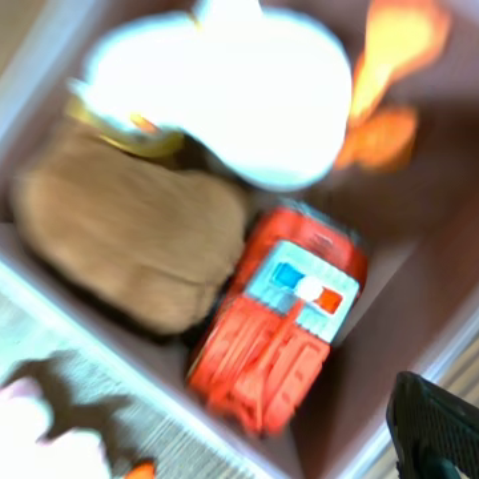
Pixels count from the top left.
So how long's the fuzzy brown plush in m?

0.103 meters

So which is further, the fuzzy brown plush or the container?

the container

Is the breadth of the fuzzy brown plush smaller than 0.034 meters? True or false?

false

